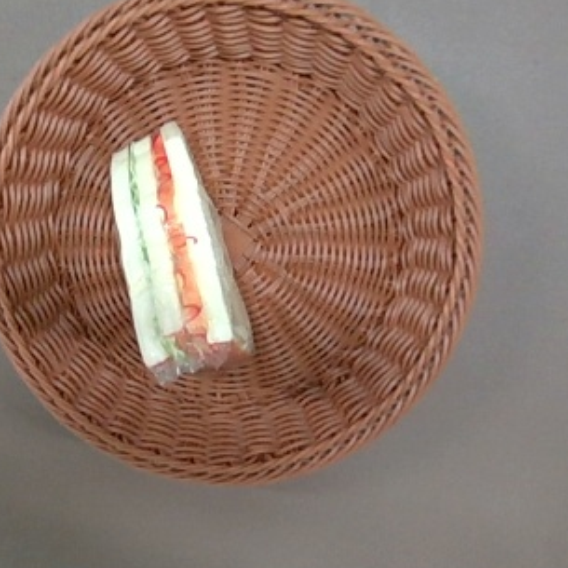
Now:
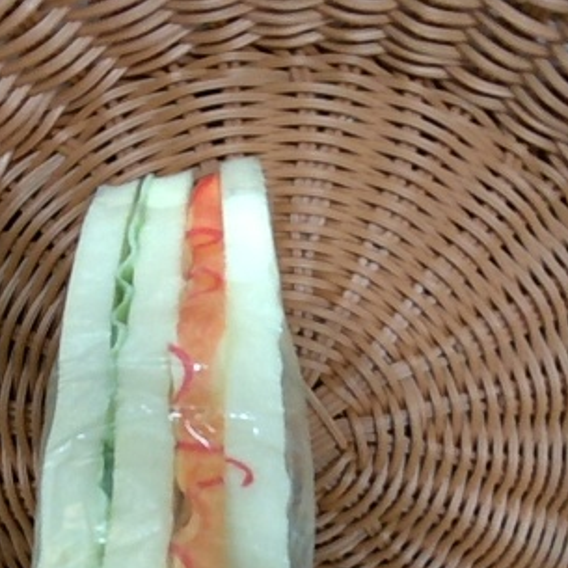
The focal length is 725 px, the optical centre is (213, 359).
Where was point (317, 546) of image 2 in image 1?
[261, 291]
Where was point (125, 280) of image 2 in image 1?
[134, 188]
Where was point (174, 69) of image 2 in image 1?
[129, 91]
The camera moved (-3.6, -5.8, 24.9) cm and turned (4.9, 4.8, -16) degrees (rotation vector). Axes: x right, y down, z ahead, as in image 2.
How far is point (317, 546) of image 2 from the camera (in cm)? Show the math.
Match in image 1: (261, 291)
Lens distortion: small
With the camera's turn undone = (261, 291) rotated by (-4.9, -4.8, 16) degrees = (209, 360)
Shift in y = 360 - 546 = -186 px
Pixels from centre = 360 - 359 = 1 px
Depth = (focal length × move down - pixels from centre × move ahead) / shift = (725 × (-5.8) - 1 × 24.9) / (-186) = (-4205 - 24.9) / (-186) = -4229.9 / (-186) = 22.7 cm
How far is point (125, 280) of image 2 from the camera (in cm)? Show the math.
Match in image 1: (134, 188)
Lens distortion: small
With the camera's turn undone = (134, 188) rotated by (-4.9, -4.8, 16) degrees = (116, 227)
Shift in y = 227 - 280 = -53 px
Pixels from centre = 227 - 359 = -132 px
Depth = (focal length × move down - pixels from centre × move ahead) / shift = (725 × (-5.8) - (-132) × 24.9) / (-53) = (-4205 - (-3286.8)) / (-53) = -918.2 / (-53) = 17.3 cm
